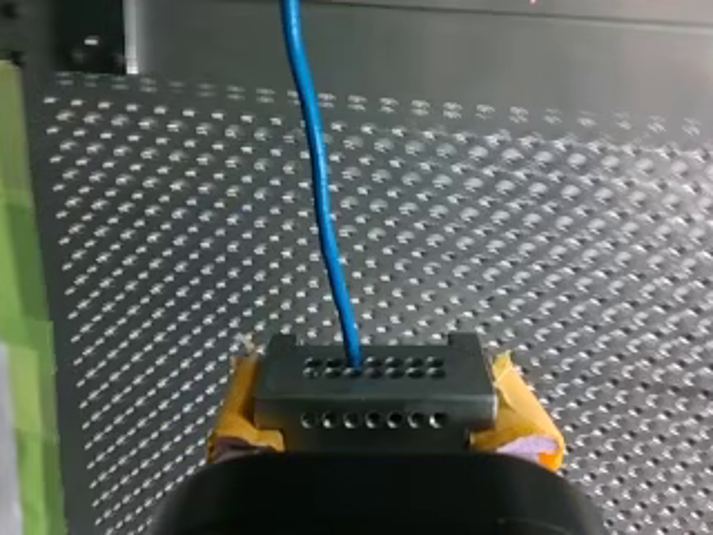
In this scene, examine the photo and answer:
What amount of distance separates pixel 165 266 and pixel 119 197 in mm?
58

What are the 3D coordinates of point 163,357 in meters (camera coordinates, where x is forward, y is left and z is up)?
(0.523, 0.150, -0.070)

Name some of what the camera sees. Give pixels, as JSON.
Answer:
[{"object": "cable", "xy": [319, 201]}]

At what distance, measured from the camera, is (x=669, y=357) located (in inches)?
17.59

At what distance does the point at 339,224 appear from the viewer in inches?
17.96

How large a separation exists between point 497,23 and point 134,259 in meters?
0.30

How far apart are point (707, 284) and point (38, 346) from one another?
0.49 meters

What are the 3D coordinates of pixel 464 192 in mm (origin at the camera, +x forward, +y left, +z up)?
(433, -70, 48)

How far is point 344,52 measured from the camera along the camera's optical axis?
41.6 cm

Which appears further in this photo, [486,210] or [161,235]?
[161,235]

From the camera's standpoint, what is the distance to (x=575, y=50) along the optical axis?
1.284 feet

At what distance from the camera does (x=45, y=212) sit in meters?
0.49

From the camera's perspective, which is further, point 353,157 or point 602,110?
point 353,157

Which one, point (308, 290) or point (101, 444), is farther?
point (101, 444)

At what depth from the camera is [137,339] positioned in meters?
0.52

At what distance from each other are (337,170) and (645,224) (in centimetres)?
19.7

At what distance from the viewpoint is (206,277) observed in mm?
489

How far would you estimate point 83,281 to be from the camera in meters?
0.51
